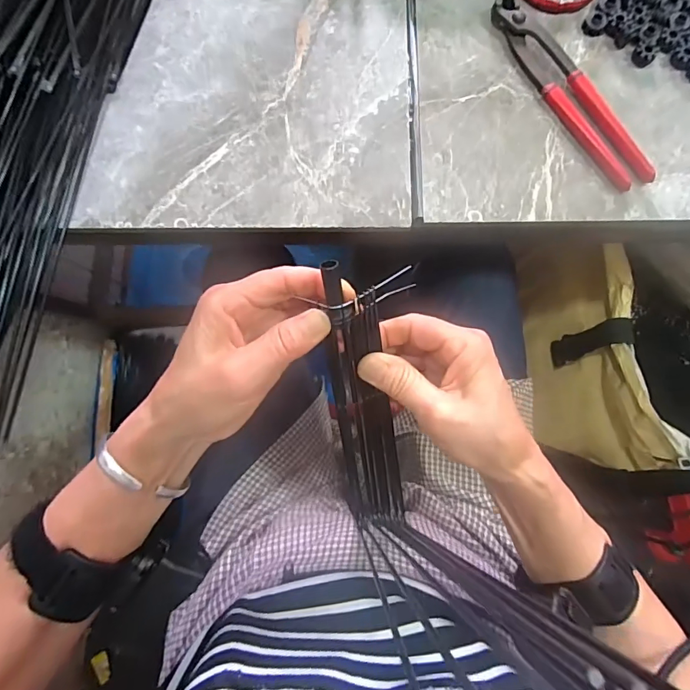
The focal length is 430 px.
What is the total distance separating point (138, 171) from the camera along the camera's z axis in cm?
36.2

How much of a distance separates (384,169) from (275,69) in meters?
0.134

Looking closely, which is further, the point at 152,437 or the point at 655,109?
the point at 655,109

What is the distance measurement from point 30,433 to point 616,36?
1.070 metres

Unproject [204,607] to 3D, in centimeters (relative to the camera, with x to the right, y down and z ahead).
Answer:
(-12.1, 22.8, 40.8)

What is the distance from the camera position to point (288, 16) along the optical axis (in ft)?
1.214

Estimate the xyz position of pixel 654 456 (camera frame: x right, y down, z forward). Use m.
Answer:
(0.353, 0.126, 0.482)

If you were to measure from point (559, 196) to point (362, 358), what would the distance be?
22.6 centimetres

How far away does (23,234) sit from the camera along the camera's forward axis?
35.4 centimetres

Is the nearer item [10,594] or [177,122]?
[10,594]

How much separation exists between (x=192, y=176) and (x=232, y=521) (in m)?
0.332

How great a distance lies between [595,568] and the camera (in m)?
0.275

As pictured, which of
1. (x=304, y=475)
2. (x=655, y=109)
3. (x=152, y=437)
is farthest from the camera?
(x=304, y=475)

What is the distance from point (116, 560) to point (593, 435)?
1.897 ft

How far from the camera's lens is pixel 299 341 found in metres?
0.241

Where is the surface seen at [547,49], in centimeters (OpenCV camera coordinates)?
(17.5, -25.5, 34.2)

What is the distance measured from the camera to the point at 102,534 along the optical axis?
266mm

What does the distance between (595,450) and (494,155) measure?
0.462 m

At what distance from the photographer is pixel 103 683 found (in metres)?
1.029

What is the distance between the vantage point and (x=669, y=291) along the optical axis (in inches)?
21.44

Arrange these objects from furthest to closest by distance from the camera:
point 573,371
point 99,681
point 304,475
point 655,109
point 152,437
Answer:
point 99,681 → point 573,371 → point 304,475 → point 655,109 → point 152,437

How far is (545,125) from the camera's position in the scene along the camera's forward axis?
0.348 meters
